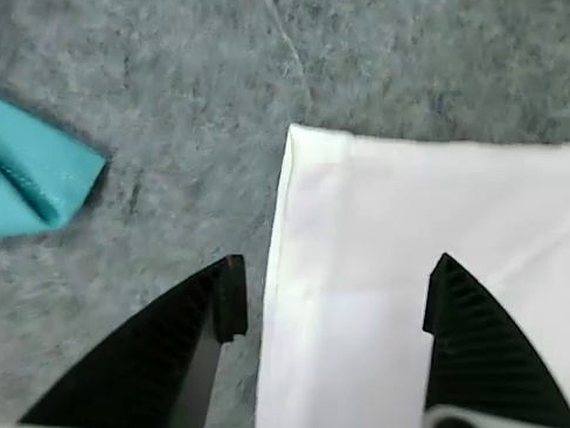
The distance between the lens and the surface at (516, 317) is 190 millimetres.
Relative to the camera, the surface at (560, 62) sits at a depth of 170 millimetres.
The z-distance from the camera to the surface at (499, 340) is 102 millimetres.
